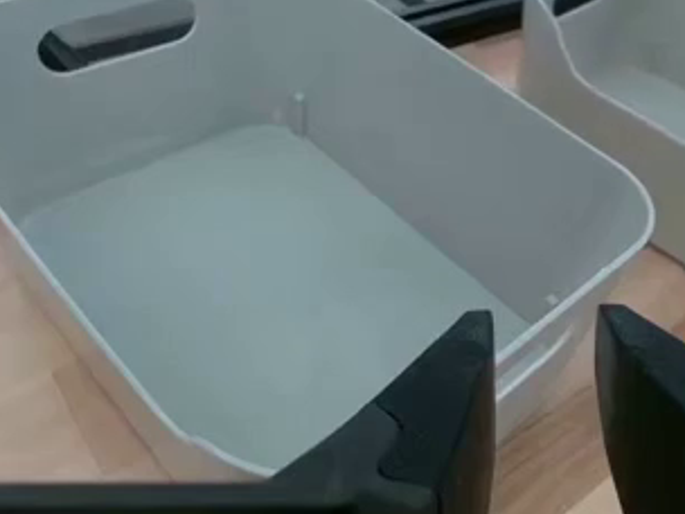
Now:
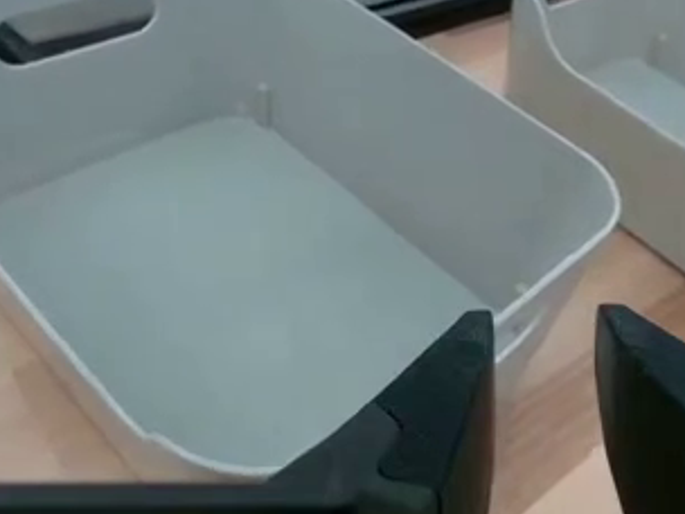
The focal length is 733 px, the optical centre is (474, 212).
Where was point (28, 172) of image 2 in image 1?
[69, 176]
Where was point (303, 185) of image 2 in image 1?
[335, 193]
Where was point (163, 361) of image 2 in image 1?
[198, 365]
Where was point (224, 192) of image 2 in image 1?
[258, 199]
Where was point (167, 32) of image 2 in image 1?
[206, 41]
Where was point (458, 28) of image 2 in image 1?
[487, 38]
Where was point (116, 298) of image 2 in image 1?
[152, 302]
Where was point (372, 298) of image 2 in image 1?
[403, 306]
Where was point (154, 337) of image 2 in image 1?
[189, 340]
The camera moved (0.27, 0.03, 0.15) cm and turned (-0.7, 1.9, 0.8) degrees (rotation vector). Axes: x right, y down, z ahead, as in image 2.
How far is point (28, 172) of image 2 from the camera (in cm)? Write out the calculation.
Match in image 1: (69, 176)
Lens distortion: small
Without the rotation = (69, 176) rotated by (0.7, -1.9, -0.8) degrees = (36, 172)
Disparity in x = 36 - 28 = 8 px, too small to triangulate
Depth ≈ 26.8 cm
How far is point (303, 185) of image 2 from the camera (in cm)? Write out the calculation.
Match in image 1: (335, 193)
Lens distortion: small
Without the rotation = (335, 193) rotated by (0.7, -1.9, -0.8) degrees = (309, 186)
Disparity in x = 309 - 303 = 6 px, too small to triangulate
Depth ≈ 30.2 cm
